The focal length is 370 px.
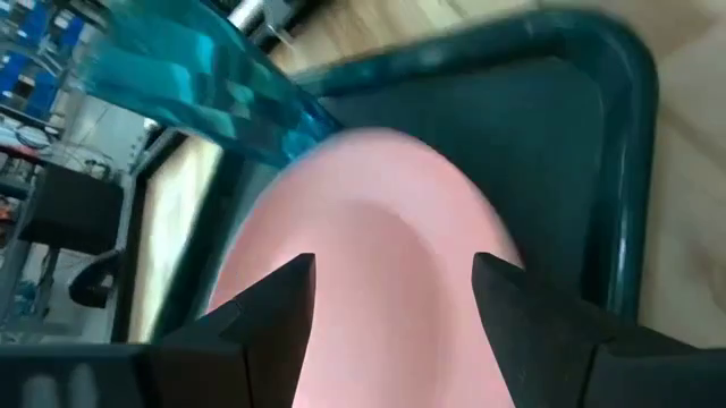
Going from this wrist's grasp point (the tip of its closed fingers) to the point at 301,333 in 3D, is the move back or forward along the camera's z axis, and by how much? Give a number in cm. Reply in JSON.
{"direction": "back", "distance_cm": 2.1}

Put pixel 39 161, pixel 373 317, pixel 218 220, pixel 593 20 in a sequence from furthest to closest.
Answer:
pixel 39 161, pixel 218 220, pixel 373 317, pixel 593 20

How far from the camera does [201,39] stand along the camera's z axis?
21.0 centimetres

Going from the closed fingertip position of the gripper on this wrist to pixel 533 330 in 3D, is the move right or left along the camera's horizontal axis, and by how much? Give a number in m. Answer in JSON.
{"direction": "right", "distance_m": 0.024}

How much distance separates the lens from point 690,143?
151 millimetres

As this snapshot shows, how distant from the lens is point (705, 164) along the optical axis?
145 mm

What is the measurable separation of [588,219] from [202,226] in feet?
1.087

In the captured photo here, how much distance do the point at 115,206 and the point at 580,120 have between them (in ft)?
11.460

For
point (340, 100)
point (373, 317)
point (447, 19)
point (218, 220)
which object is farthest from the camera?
point (218, 220)

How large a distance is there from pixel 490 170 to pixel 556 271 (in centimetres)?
6.5

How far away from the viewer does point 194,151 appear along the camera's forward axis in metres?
0.472

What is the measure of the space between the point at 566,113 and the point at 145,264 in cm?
46.3

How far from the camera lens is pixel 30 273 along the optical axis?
249.6 centimetres

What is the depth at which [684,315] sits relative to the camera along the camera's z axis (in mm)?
133

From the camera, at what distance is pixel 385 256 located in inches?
8.77

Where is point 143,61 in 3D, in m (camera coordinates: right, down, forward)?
(-0.121, -0.079, 0.199)

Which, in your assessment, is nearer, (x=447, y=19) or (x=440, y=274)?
(x=440, y=274)

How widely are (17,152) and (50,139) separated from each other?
518mm

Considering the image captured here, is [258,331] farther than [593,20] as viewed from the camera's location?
No

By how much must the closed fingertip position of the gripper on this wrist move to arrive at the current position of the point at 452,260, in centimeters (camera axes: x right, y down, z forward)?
(3.4, 0.8, 7.8)

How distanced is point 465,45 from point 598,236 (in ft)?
0.469

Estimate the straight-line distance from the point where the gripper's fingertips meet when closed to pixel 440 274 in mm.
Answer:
90

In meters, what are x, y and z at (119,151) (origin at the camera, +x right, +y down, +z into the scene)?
(-2.363, -0.533, 3.498)

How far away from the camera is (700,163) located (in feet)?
0.481

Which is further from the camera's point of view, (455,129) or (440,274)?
(455,129)

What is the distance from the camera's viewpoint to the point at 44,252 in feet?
8.698

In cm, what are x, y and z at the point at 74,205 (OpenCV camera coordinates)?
(-216.0, -0.7, 269.4)
